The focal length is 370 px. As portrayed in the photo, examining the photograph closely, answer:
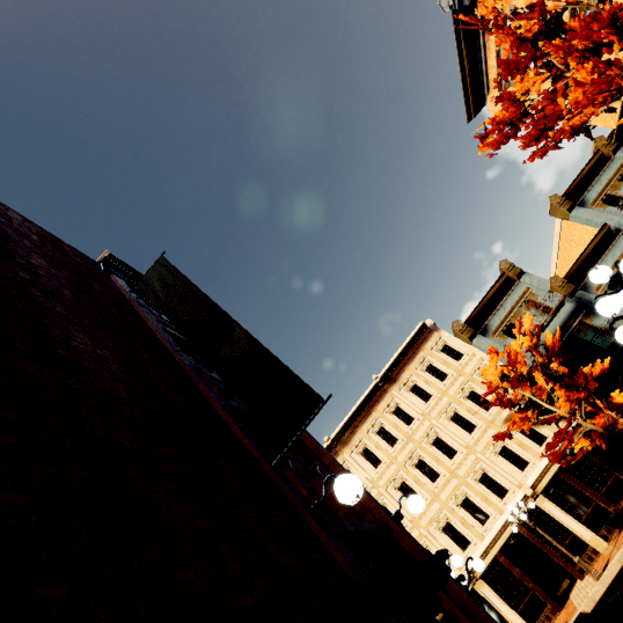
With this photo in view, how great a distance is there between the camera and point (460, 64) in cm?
1800

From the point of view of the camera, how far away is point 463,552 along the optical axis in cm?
1767

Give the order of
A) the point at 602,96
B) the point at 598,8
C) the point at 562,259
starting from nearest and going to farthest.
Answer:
the point at 602,96, the point at 598,8, the point at 562,259

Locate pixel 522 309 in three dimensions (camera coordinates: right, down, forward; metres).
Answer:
(12.71, -0.02, 21.76)

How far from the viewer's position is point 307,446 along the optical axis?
728cm

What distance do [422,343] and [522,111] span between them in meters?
14.7

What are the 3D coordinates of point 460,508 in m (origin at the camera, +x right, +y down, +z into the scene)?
(7.88, 10.43, 18.64)

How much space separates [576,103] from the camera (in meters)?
9.70

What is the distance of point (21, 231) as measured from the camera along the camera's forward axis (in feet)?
20.5

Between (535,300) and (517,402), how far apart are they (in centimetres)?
643

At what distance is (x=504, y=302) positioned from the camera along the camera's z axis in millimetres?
22378

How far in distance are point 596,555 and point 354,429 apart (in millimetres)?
12984

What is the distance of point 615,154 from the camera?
919 inches

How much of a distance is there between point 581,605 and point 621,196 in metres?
20.7

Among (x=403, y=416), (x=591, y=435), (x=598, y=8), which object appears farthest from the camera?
(x=403, y=416)

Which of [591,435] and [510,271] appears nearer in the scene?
[591,435]

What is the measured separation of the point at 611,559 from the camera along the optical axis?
43.7ft

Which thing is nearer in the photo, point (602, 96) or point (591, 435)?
point (602, 96)

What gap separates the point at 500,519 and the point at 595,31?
19279 mm

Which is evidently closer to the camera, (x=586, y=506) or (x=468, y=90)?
(x=586, y=506)

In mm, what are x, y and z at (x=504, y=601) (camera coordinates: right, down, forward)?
(8932, 13411, 16034)

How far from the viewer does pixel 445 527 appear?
18.6 meters

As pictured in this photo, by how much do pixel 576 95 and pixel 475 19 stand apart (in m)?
3.64
